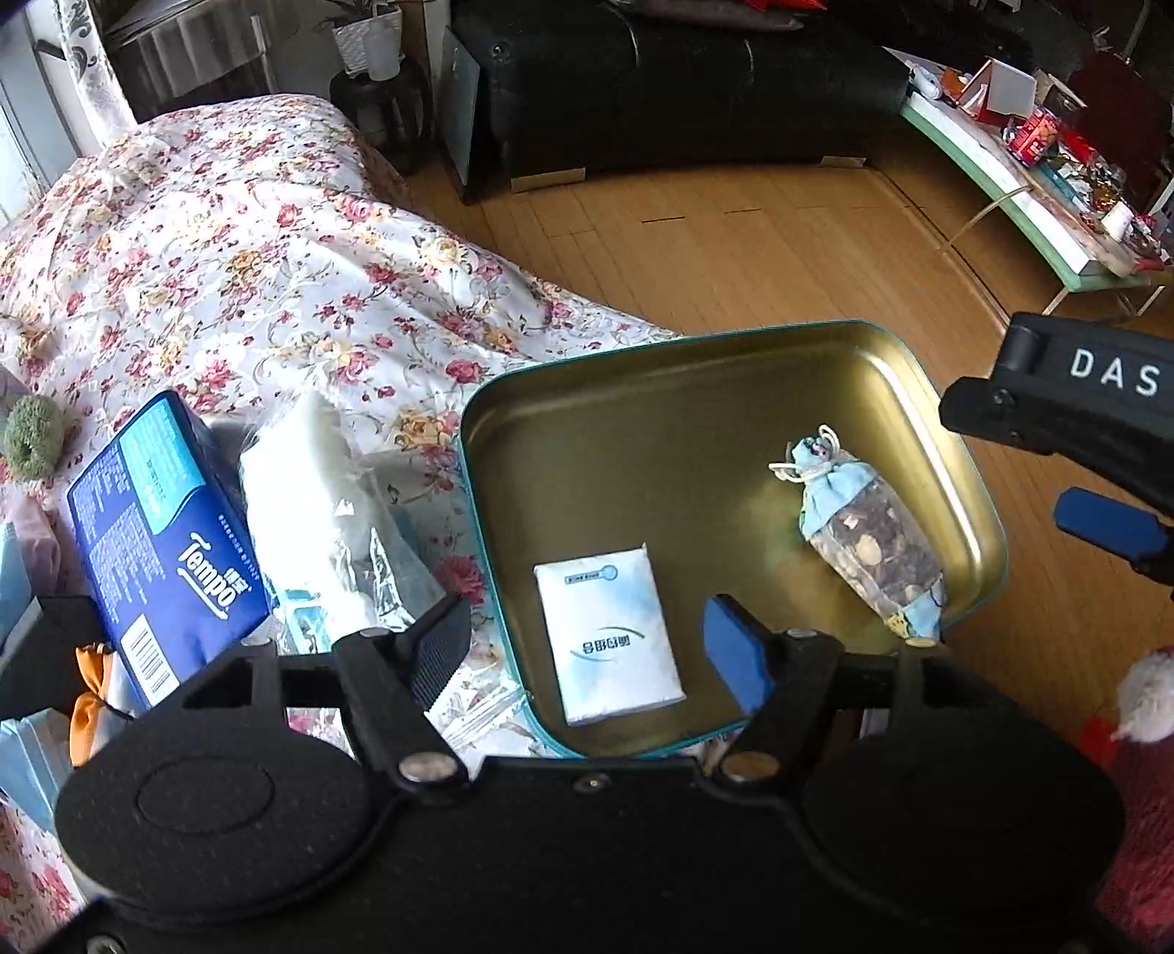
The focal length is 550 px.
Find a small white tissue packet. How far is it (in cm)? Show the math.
Location: (607, 643)
Endpoints: (550, 647), (664, 621)
Apparent span = √((664 − 550)² + (647 − 621)²) = 117 px
Real span ≈ 5.3 cm
Depth = focal length × real span / apparent span = 550 × 5.3 / 117 = 24.9 cm
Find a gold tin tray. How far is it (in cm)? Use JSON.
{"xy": [661, 353], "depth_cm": 32.2}
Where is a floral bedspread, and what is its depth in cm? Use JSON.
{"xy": [243, 243], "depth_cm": 36.7}
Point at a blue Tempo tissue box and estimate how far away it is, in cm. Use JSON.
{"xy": [166, 547], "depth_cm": 19.5}
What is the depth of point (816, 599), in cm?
28.2
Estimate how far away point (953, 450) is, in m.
0.315
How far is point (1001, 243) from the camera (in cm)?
109.3
